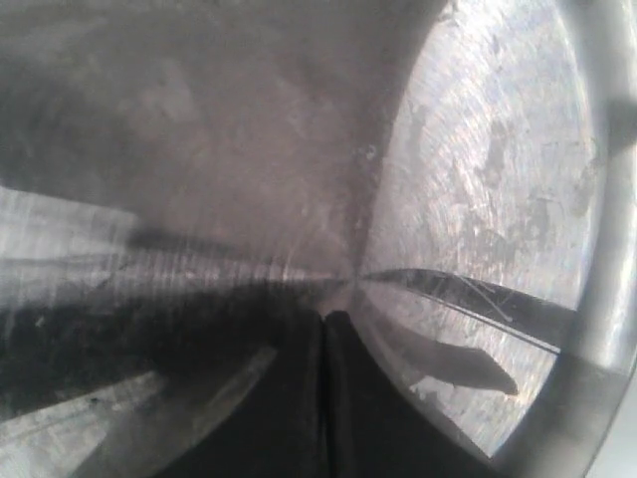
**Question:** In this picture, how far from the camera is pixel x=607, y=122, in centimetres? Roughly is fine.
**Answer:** Pixel x=607, y=122 appears at a camera distance of 16 centimetres.

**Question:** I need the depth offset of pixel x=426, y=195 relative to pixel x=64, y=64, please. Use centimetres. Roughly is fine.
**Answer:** The extra depth of pixel x=426, y=195 over pixel x=64, y=64 is 4 centimetres.

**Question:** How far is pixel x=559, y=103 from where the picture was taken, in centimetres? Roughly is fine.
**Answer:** The camera is separated from pixel x=559, y=103 by 14 centimetres.

